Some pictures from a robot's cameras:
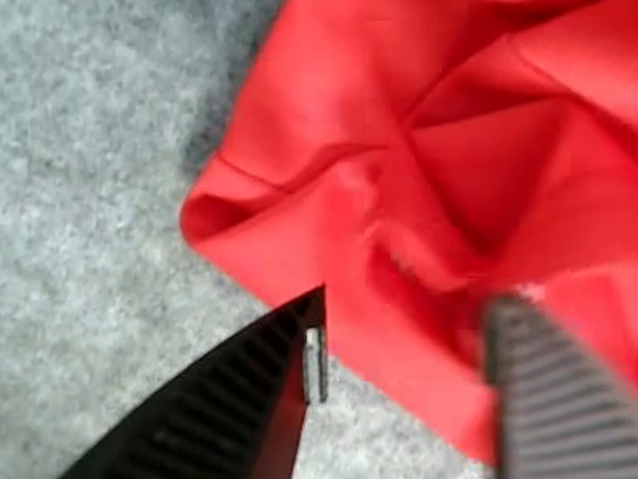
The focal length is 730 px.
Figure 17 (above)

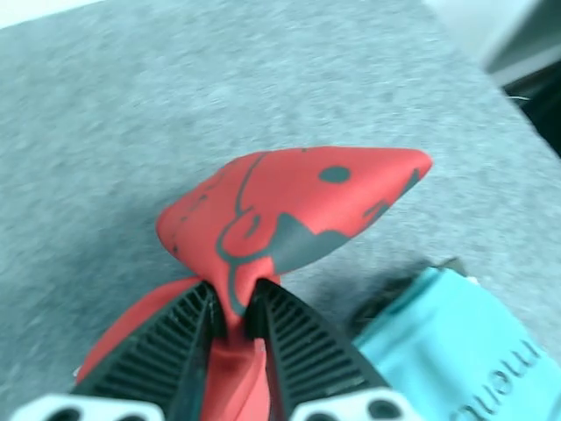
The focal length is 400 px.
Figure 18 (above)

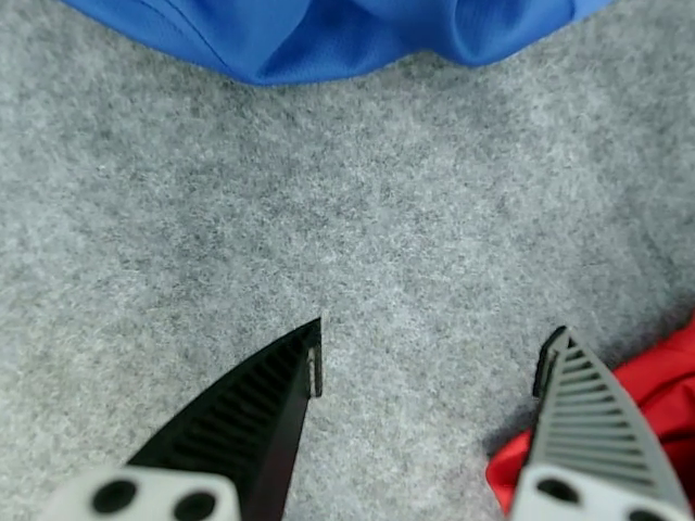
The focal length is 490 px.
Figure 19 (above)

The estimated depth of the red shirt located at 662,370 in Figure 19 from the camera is 0.169 m.
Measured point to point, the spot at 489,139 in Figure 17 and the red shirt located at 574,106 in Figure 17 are 0.015 m apart.
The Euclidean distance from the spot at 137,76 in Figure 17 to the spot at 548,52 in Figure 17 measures 0.074 m.
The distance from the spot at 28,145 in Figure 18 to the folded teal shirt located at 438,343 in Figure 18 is 0.341 m.
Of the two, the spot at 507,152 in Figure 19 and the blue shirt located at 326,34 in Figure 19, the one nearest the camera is the blue shirt located at 326,34 in Figure 19.
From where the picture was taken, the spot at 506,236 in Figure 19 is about 0.166 m away.
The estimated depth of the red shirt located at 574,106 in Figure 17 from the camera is 0.123 m.
